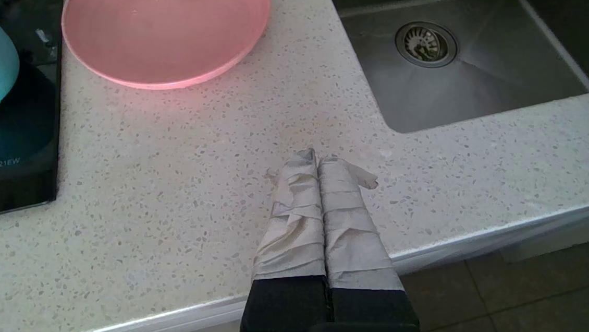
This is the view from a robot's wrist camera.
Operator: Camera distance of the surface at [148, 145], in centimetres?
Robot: around 29.1 cm
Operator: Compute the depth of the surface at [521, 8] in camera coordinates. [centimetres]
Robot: around 67.7 cm
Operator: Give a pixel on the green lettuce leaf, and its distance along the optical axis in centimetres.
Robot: I can't spot any green lettuce leaf.
